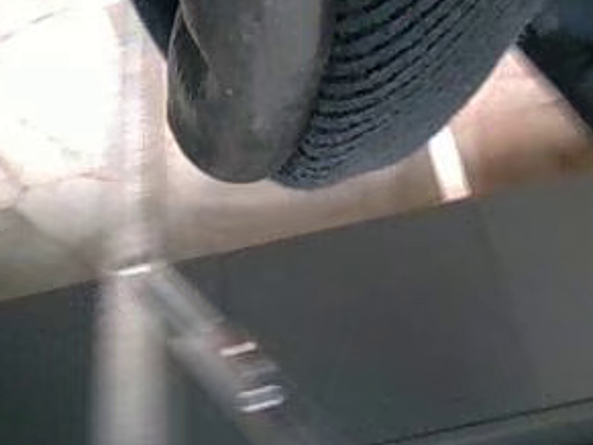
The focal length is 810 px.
**Question:** Find the distance between the point at x=56, y=113 and the camera.
**Answer:** around 1.129 metres

**Question:** Guess how far the point at x=318, y=99 is from the lens.
**Answer:** around 0.073 metres

**Question:** Work out how far the point at x=571, y=407 is from the camera's viewpoint.
**Answer:** around 0.906 metres

**Question:** Find the depth of the point at x=345, y=123.
**Answer:** around 0.075 metres

**Question:** Distance from camera to the point at x=19, y=133 minus distance to the point at x=502, y=23: what is it?
**Answer:** around 1.081 metres

**Question:** Give the depth of the point at x=471, y=431 relative to the camera.
**Answer:** around 0.907 metres

**Question:** Estimate the real-world distance between the point at x=571, y=407 and the point at x=19, y=133.
**Answer:** around 0.826 metres

